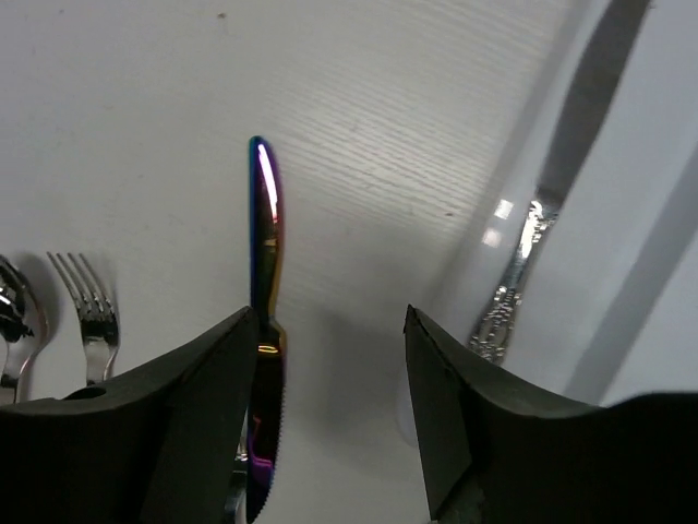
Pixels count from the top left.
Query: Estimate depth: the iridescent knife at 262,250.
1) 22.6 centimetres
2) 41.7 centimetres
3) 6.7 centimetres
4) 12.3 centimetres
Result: 1
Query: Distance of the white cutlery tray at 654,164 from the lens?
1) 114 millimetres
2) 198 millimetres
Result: 2
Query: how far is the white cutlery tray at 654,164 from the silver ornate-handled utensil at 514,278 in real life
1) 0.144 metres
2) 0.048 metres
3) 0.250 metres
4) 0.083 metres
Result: 4
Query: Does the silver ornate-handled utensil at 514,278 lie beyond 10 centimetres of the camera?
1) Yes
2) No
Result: 1
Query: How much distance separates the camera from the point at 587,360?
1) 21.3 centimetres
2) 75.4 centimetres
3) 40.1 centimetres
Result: 1
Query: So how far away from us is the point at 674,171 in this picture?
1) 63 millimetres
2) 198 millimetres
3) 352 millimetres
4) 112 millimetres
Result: 2
